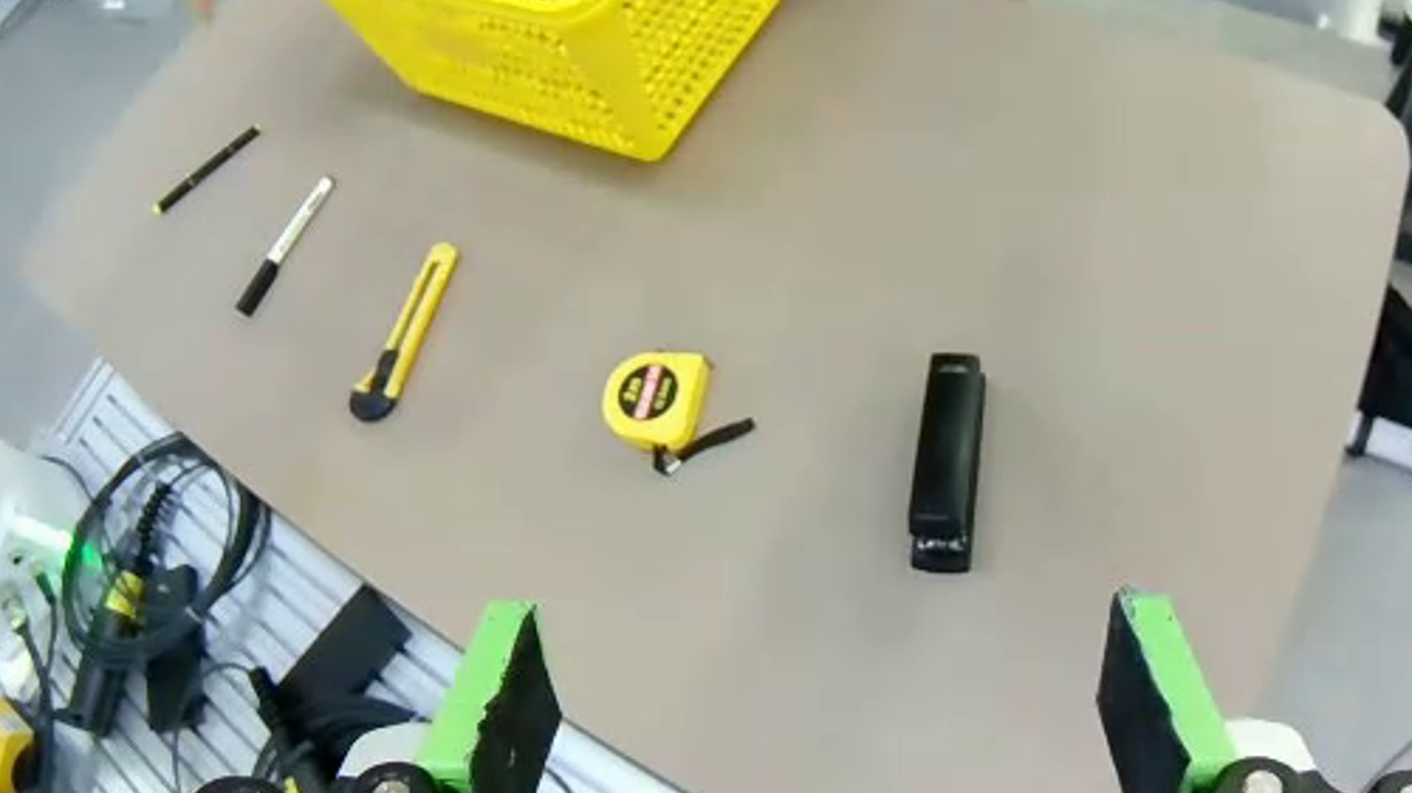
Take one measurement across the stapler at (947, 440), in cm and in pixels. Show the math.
True span ≈ 12.1 cm
Edge pixels: (937, 572), (954, 352)
Span in pixels = √((954 - 937)² + (572 - 352)²) = 221 px
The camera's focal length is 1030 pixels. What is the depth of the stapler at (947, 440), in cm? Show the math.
Distance = focal length × true span / span in pixels = 1030 × 12.1 / 221 = 56.4 cm
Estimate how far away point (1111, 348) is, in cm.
59.3
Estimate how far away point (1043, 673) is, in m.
0.50
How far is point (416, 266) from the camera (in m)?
0.73
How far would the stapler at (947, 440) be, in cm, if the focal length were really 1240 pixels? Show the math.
Distance = focal length × true span / span in pixels = 1240 × 12.1 / 221 = 67.9 cm
